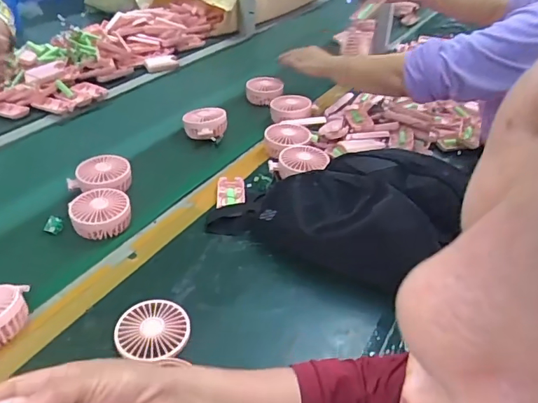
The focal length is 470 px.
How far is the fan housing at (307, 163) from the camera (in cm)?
83.3
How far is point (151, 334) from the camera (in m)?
0.567
